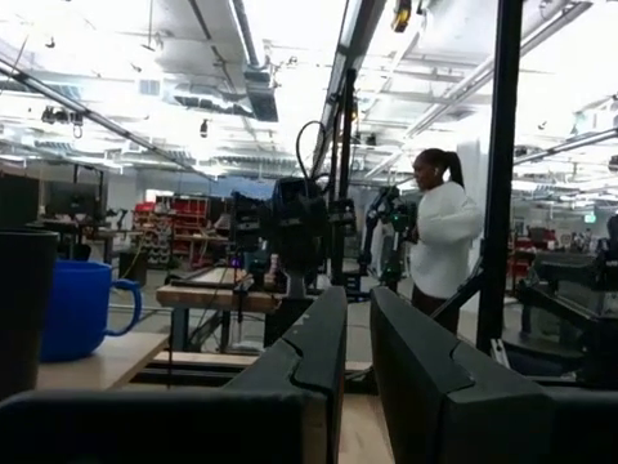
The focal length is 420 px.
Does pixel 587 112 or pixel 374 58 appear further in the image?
pixel 587 112

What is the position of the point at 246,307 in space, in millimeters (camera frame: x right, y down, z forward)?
(-264, 321, 1785)

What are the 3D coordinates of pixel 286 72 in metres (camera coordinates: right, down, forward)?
(-0.237, -1.696, 4.465)

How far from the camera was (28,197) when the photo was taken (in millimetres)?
5385

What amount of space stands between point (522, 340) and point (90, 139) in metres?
5.409

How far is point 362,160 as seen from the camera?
5.491 meters

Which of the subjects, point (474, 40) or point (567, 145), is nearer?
point (474, 40)

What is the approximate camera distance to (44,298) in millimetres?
337

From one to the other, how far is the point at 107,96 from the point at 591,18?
5177 millimetres

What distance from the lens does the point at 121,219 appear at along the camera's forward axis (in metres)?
5.640

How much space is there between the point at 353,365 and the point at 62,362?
522 mm

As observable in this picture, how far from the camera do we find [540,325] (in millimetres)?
2637

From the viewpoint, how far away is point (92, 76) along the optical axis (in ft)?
16.398

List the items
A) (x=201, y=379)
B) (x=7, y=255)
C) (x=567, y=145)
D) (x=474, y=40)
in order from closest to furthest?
1. (x=7, y=255)
2. (x=201, y=379)
3. (x=474, y=40)
4. (x=567, y=145)

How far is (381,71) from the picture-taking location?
4320mm

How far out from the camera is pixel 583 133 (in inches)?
183.29

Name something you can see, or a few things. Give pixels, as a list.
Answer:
- person [442,232]

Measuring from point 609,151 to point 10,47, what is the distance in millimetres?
6918
